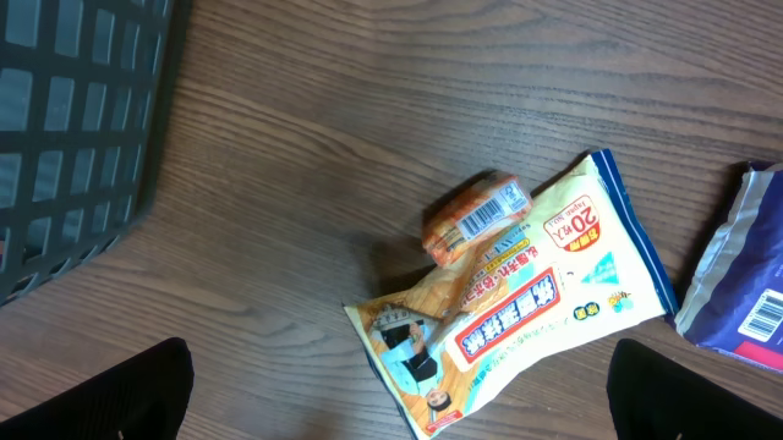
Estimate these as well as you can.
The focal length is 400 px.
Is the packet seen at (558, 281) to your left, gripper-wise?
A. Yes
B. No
B
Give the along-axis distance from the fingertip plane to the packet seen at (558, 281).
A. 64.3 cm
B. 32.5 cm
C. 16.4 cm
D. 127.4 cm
C
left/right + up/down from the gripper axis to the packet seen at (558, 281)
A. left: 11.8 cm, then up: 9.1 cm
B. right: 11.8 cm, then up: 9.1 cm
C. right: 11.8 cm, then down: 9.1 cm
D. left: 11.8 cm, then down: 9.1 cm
C
